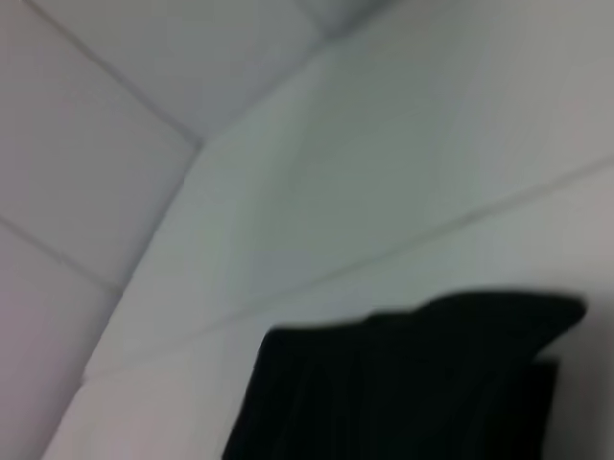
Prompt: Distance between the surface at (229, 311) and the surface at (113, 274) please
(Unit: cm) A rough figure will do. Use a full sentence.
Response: A straight line from the surface at (229, 311) to the surface at (113, 274) would be 47cm long.

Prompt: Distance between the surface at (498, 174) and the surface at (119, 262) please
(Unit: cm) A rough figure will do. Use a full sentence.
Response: A straight line from the surface at (498, 174) to the surface at (119, 262) would be 79cm long.

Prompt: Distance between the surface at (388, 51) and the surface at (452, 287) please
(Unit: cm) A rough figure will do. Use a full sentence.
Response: A straight line from the surface at (388, 51) to the surface at (452, 287) would be 47cm long.

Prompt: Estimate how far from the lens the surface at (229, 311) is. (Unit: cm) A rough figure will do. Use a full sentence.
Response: From where the picture was taken, the surface at (229, 311) is about 64cm away.

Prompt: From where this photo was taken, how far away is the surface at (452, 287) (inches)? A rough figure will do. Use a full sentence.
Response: The surface at (452, 287) sits 15in from the camera.

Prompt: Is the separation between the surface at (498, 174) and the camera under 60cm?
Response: yes

